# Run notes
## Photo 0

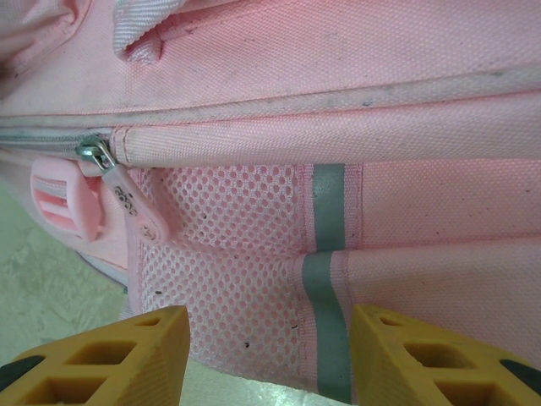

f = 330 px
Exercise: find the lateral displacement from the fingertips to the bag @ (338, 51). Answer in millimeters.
Right by 15 millimetres.

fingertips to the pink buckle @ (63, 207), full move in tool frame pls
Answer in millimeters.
Left by 85 millimetres; up by 9 millimetres; forward by 50 millimetres.

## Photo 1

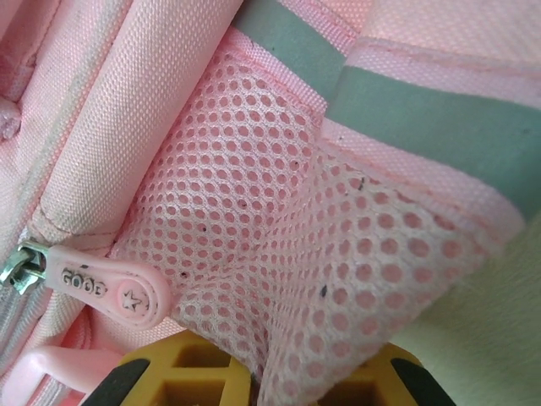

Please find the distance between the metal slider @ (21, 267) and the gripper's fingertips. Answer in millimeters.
68 millimetres.

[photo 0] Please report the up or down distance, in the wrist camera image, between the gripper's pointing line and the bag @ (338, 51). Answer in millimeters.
Up by 69 millimetres.

